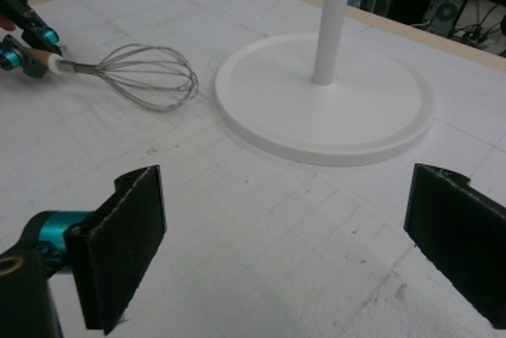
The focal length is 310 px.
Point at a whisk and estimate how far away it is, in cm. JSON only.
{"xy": [160, 73], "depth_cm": 32.7}
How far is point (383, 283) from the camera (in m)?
0.17
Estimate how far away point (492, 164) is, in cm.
23.4
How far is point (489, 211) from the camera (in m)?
0.07
